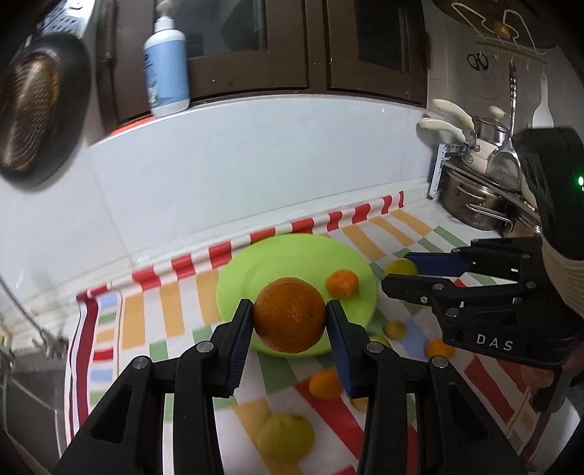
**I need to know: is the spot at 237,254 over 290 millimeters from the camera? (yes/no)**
Yes

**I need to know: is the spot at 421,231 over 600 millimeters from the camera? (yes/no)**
No

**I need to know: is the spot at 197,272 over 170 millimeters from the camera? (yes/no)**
Yes

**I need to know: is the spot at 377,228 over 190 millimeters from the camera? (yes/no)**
Yes

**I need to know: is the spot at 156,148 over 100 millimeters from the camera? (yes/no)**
Yes

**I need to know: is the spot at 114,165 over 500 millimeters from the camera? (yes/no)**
No

